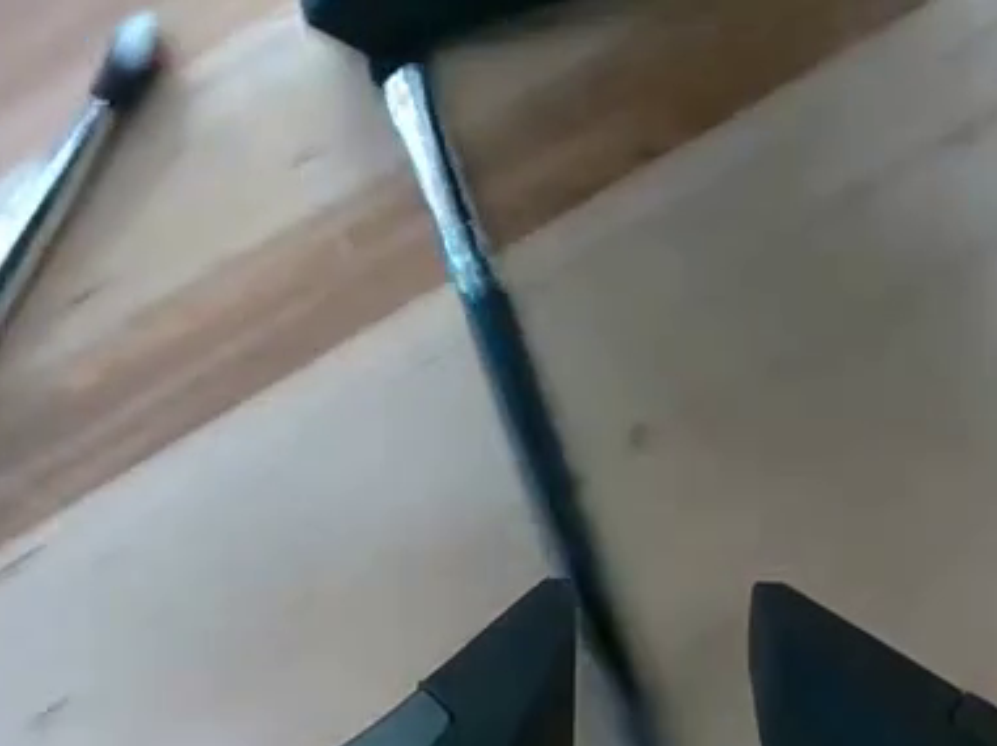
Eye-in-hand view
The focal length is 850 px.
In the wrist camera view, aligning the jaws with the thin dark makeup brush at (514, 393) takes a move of 2 centimetres to the left and 3 centimetres up.
